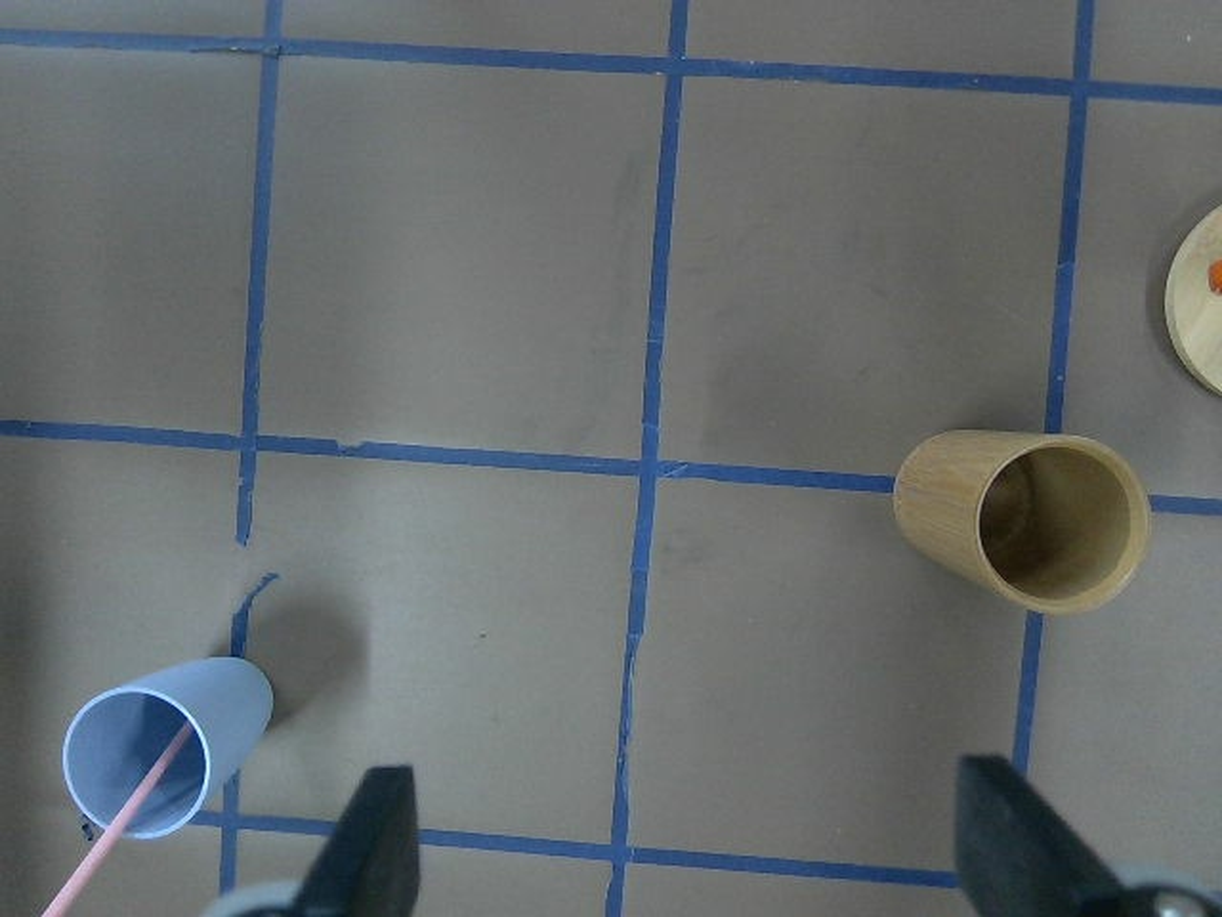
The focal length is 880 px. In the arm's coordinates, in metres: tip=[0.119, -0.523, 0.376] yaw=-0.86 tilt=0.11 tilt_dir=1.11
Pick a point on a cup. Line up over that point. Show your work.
Cup: pixel (1037, 516)
Where the gripper would land: (665, 559)
Error right in the image ≈ 0.211 m
Error up in the image ≈ 0.024 m
Image right, in the arm's axes = (cos(yaw), sin(yaw)) = (cos(-0.86), sin(-0.86)) = (0.652, -0.758)
Image up, in the arm's axes = (-sin(yaw), cos(yaw)) = (0.758, 0.652)
Move = error right · image right + error up · image up = 0.211 · (0.652, -0.758) + 0.024 · (0.758, 0.652) = (0.156, -0.144) m
New position = tip + move = (0.119, -0.523) + (0.156, -0.144) = (0.275, -0.667) m
Distance to move = √(0.156² + (-0.144)²) = 0.212 m
Lined up before the move (within 0.02 m)? 0.212 ≥ 0.02, so no
